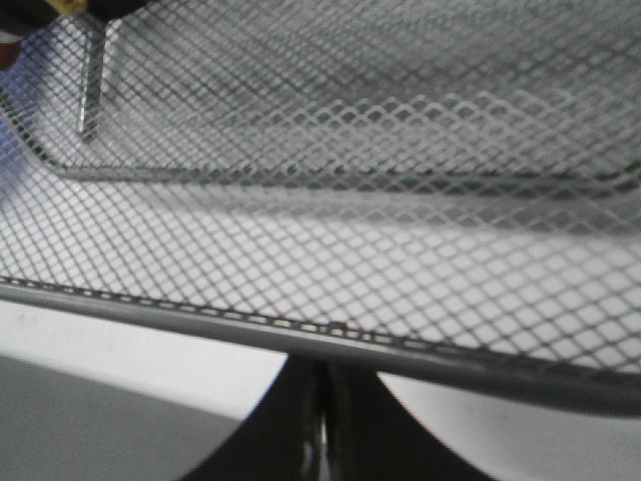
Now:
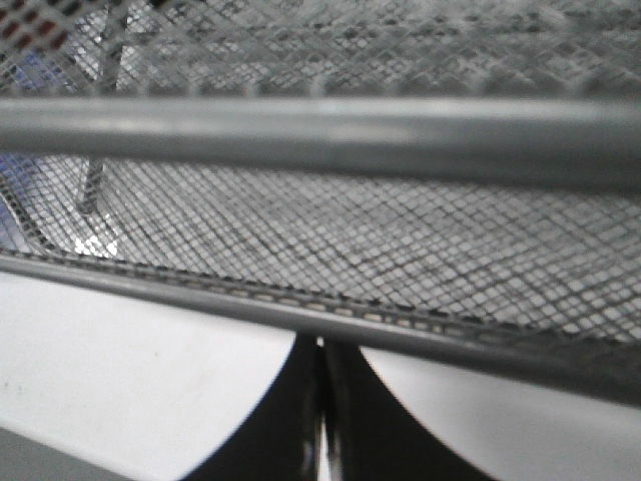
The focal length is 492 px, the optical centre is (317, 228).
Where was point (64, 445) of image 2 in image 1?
[82, 365]
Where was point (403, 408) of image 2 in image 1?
on the gripper
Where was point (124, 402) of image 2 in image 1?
hidden
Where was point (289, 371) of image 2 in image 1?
on the gripper
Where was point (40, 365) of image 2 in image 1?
hidden
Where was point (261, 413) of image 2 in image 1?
on the gripper
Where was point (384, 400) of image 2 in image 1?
on the gripper
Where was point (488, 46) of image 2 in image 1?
out of view
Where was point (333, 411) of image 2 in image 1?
on the gripper
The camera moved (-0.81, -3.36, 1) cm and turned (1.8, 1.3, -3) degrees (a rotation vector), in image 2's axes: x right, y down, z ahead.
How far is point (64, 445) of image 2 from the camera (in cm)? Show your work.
In image 1: (82, 365)
Lens distortion: small
Without the rotation = (82, 365) rotated by (-1.8, -1.3, 3) degrees = (59, 370)
Disparity in y = 370 - 445 = -75 px
Pixels from centre = 370 - 228 = 142 px
Depth = (focal length · move down - pixels from centre · move ahead) / disparity = (492 · (-3.36) - 142 · 1) / (-75) = (-1653.12 - 142) / (-75) = -1795.12 / (-75) = 23.9 cm
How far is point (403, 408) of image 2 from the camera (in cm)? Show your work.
In image 1: it moves with the camera, so can't triangulate
Estimated depth ≈ 7.9 cm
